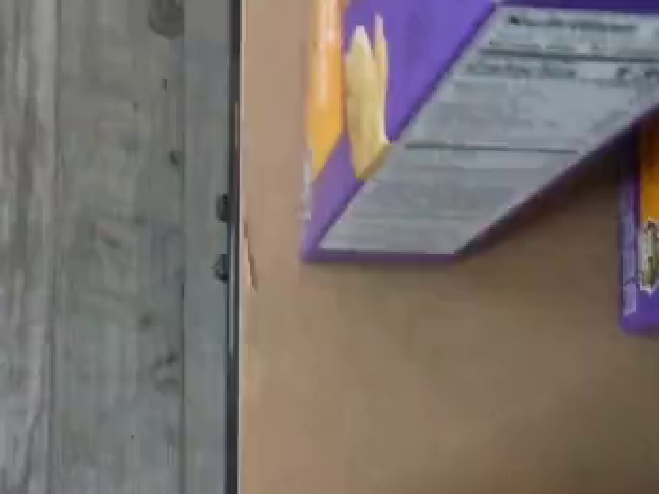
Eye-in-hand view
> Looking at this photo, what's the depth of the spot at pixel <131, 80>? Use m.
The depth is 0.437 m.
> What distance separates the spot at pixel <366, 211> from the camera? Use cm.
Approximately 29.5 cm.
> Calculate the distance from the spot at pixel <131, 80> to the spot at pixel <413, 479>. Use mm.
Best guess: 189 mm.
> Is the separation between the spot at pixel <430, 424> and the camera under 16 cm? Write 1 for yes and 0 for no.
0
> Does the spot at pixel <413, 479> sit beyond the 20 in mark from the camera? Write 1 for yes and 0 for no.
0
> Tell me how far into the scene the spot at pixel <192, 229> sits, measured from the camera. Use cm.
42.9 cm or so.
